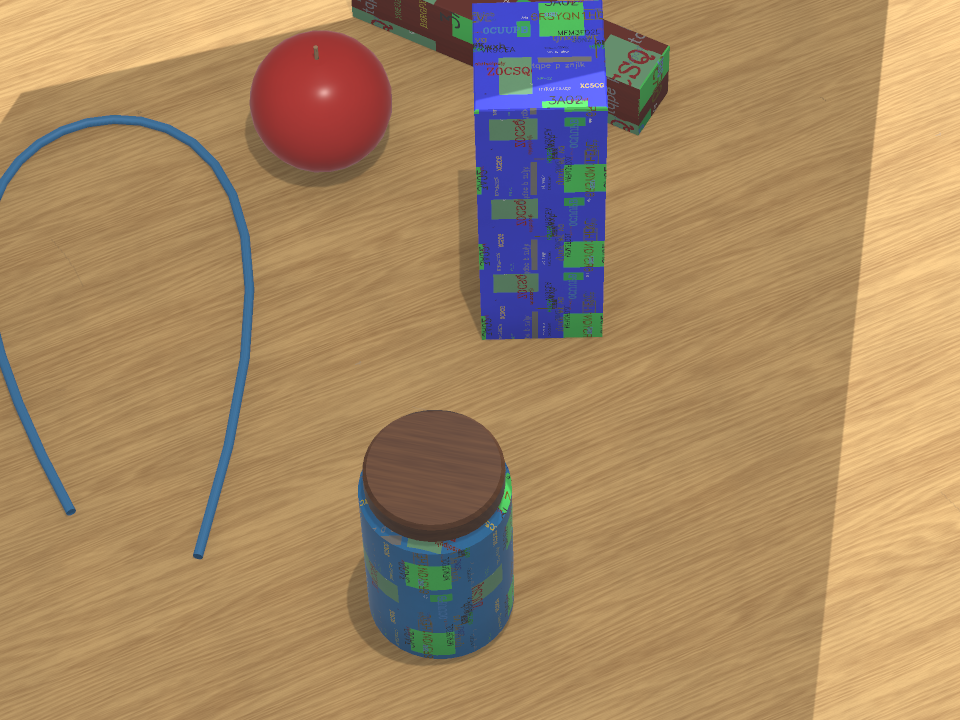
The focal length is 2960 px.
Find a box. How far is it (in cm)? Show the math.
Location: (540, 167)
Opposite edges: (476, 171), (605, 168)
Size in the image = √((605 - 476)² + (171 - 168)²) = 129 px
Actual size ≈ 6.8 cm
Distance = focal length · actual size / size in the image = 2960 · 6.8 / 129 = 156.0 cm
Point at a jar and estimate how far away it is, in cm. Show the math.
Location: (437, 534)
Opposite edges: (362, 536), (512, 532)
Size in the image = √((512 - 362)² + (536 - 532)²) = 150 px
Actual size ≈ 7.7 cm
Distance = focal length · actual size / size in the image = 2960 · 7.7 / 150 = 151.9 cm
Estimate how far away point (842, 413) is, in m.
1.668
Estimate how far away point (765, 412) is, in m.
1.670
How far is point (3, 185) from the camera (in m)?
1.767
